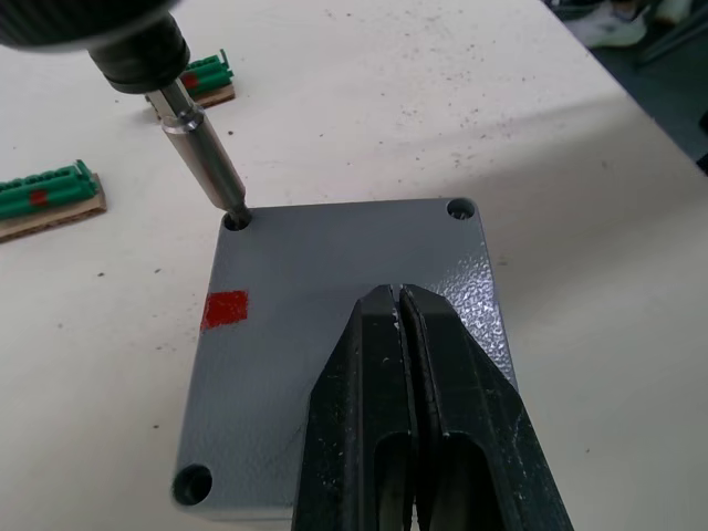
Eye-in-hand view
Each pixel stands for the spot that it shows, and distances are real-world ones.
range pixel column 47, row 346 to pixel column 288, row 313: 127 millimetres.
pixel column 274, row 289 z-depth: 109 millimetres.
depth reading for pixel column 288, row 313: 105 millimetres.
